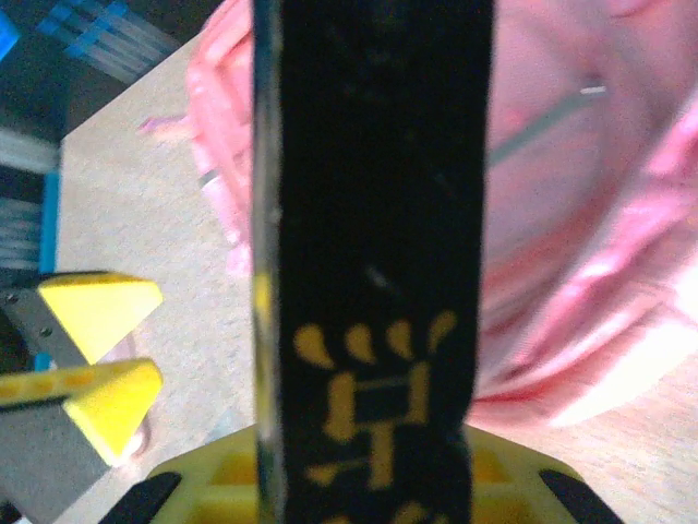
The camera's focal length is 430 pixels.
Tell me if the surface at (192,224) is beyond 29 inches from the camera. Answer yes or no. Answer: No.
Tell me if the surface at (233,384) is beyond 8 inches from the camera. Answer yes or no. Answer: Yes.
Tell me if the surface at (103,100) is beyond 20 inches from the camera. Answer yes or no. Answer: Yes.
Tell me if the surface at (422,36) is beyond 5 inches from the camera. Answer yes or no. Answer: No.
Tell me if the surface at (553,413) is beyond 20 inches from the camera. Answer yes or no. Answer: No.
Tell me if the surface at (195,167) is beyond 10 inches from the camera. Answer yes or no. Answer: Yes.
